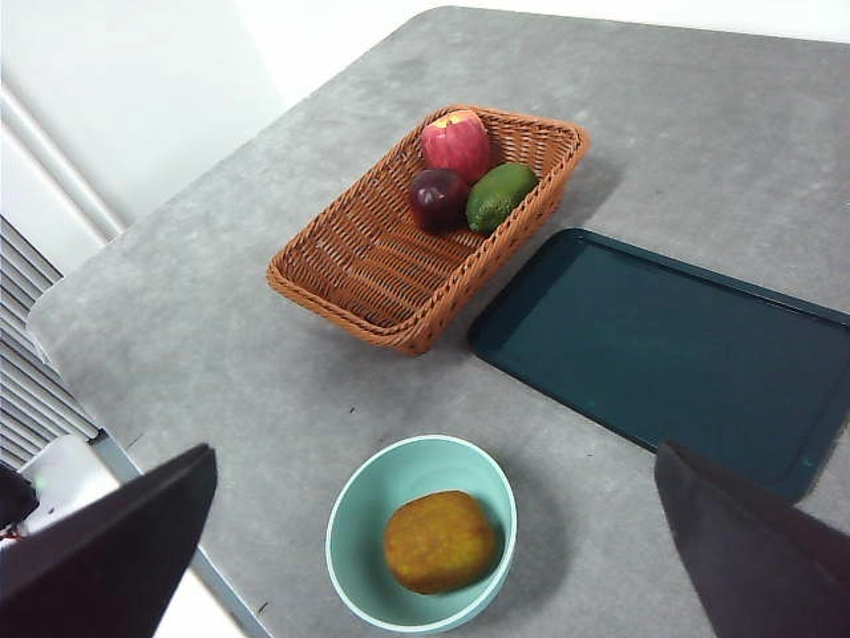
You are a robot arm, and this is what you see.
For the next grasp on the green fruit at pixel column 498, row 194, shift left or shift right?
right

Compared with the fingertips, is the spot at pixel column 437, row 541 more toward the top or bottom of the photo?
bottom

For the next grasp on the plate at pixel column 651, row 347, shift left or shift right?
right

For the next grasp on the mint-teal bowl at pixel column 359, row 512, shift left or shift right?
left

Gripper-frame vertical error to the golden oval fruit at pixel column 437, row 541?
down 0.192 m

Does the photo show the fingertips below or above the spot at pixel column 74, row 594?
above

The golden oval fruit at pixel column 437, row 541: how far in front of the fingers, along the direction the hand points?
0.191 m

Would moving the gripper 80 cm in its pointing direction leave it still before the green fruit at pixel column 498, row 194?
no

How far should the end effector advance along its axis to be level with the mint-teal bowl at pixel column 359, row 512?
0.225 m

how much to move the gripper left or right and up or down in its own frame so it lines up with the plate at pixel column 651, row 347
right 0.165 m, then down 0.116 m

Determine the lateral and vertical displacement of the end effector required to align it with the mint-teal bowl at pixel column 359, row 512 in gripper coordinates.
left 0.052 m, then down 0.197 m

